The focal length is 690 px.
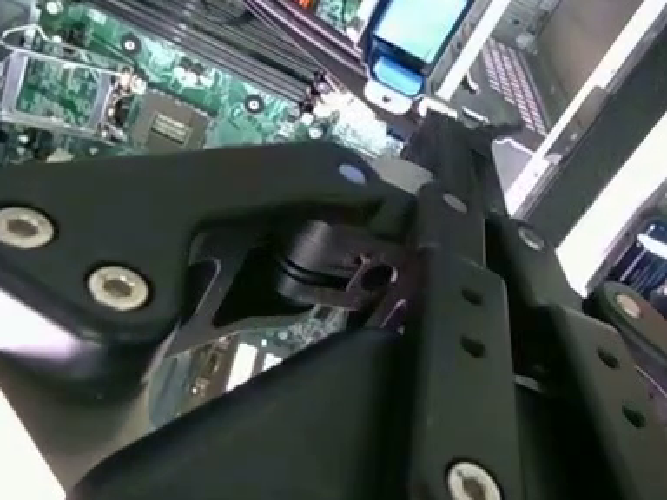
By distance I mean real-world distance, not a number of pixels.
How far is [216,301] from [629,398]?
5.9cm

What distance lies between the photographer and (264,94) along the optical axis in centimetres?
39.6

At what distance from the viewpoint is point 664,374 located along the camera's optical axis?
4.16 inches

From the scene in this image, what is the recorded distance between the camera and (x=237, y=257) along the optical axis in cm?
10.1

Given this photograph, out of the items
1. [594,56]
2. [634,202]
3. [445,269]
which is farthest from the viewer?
[634,202]

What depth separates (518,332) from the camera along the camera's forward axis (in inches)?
4.23

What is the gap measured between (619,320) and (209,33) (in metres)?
0.314

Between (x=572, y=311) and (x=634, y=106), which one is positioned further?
(x=634, y=106)

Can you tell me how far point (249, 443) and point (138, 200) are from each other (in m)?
0.034

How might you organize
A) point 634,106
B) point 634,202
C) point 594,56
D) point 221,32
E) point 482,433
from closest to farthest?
point 482,433 → point 634,106 → point 594,56 → point 221,32 → point 634,202

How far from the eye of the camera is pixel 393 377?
8.3 centimetres

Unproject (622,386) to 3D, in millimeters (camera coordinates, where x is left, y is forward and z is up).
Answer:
(-38, 88, -18)

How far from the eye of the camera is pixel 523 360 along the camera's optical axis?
10.5 cm

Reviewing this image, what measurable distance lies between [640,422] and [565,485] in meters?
0.014

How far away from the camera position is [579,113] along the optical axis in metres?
0.226

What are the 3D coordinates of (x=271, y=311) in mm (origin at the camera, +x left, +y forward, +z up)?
(9, 111, -10)

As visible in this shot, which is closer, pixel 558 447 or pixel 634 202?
pixel 558 447

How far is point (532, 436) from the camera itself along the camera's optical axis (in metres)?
0.085

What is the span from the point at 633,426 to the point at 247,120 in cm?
35.2

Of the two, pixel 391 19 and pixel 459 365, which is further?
pixel 391 19

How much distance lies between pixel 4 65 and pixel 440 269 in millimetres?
353

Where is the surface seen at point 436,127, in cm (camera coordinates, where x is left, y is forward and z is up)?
(-2.3, 15.2, 2.7)

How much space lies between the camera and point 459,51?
0.758ft
